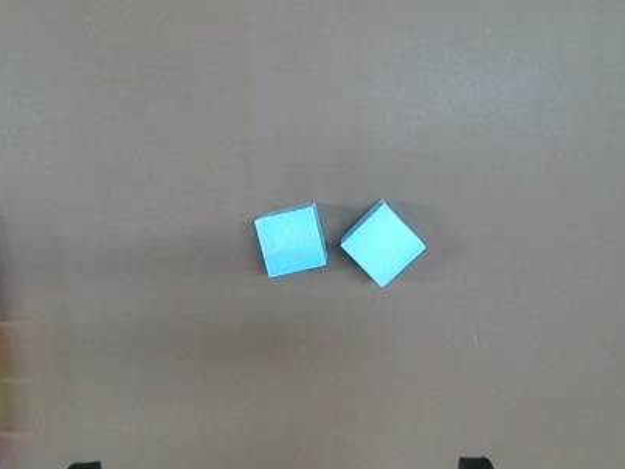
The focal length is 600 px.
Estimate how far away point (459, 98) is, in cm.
61.8
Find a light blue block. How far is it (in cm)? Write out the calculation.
Pixel: (382, 244)
Opposite edges: (360, 221), (405, 268)
Span in pixels = sqrt((405 - 360)^2 + (268 - 221)^2) = 65 px
Actual span: about 6.5 cm
Distance = focal length * actual span / span in pixels = 600 * 6.5 / 65 = 60.0 cm
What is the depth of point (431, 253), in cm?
64.8
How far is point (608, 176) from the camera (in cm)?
62.2
